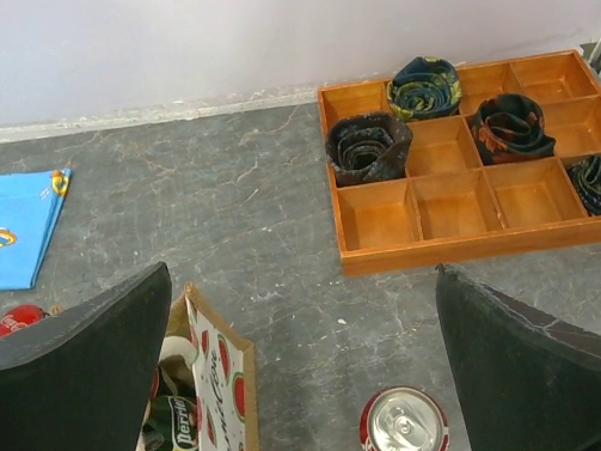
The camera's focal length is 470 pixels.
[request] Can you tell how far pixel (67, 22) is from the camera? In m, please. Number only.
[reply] 0.58
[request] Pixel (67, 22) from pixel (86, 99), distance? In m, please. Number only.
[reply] 0.12
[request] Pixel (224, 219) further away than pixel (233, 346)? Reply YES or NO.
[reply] YES
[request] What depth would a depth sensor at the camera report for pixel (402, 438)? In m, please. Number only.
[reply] 0.32
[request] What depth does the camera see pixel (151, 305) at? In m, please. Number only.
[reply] 0.13
